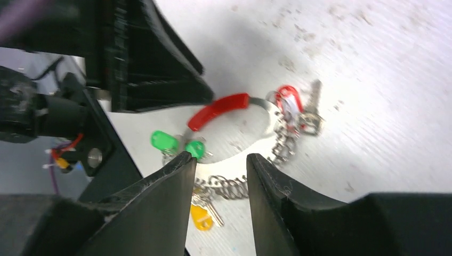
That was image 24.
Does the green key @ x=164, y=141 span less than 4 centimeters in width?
yes
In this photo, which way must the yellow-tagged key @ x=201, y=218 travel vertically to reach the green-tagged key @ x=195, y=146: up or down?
up
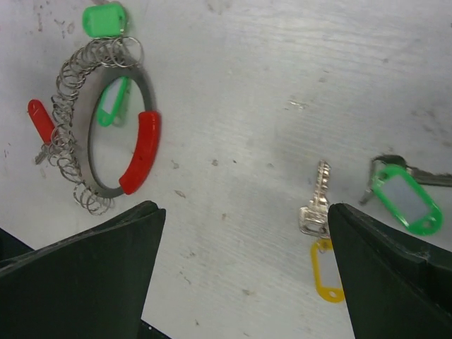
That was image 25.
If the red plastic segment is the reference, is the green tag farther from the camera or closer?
closer
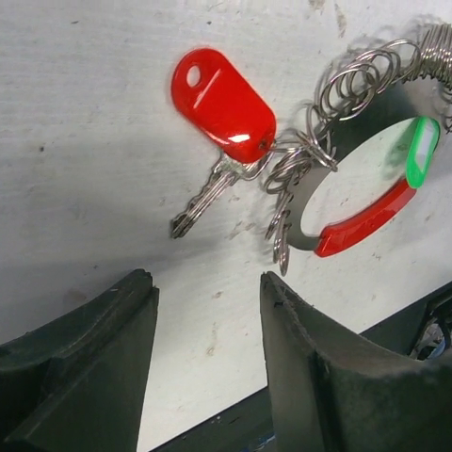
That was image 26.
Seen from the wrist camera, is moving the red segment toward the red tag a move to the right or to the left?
left
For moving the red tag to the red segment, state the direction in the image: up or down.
down
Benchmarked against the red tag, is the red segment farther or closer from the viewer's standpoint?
farther
